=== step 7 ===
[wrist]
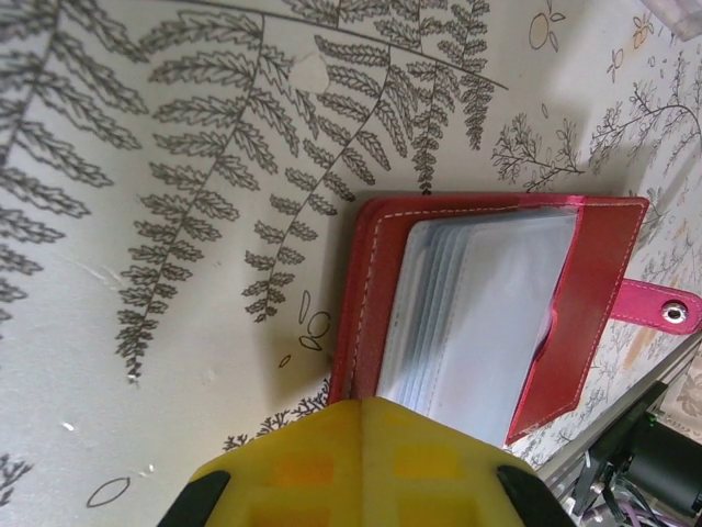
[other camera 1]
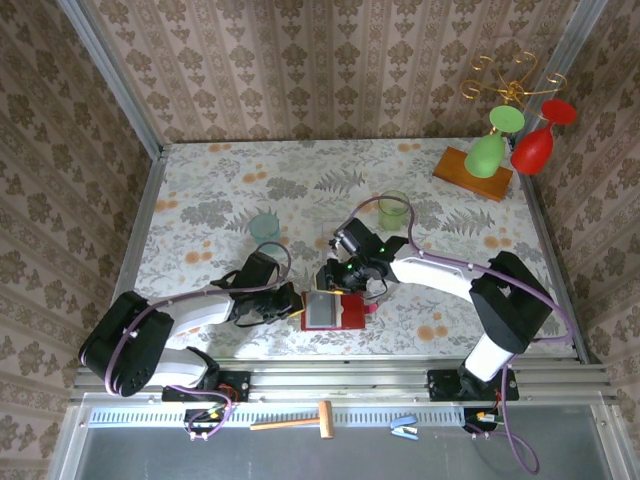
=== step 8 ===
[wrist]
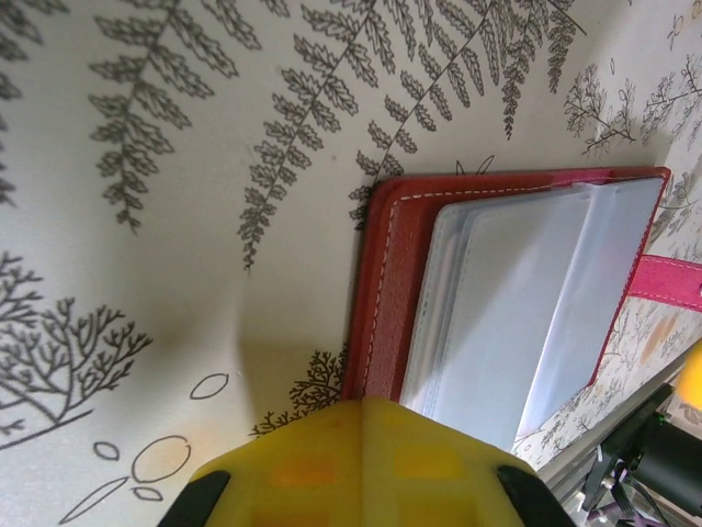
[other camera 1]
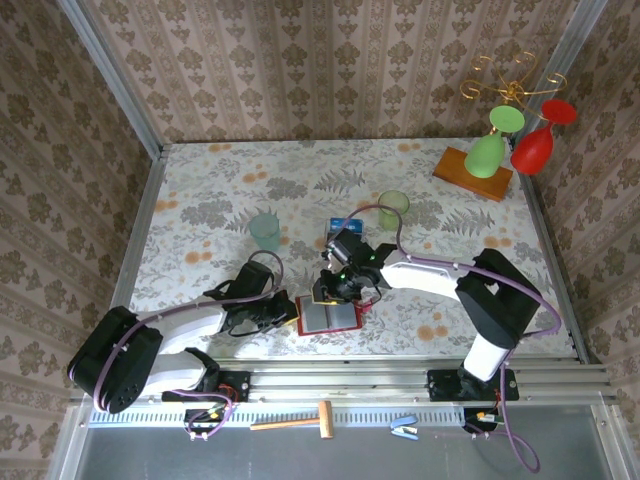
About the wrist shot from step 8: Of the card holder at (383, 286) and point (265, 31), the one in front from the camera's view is point (265, 31).
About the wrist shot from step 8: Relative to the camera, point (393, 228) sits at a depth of 7.7 cm.
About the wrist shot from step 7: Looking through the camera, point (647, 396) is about 42.4 cm away.
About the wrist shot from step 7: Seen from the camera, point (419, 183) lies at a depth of 9.4 cm.
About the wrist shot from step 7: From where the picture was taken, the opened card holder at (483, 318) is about 10.6 cm away.
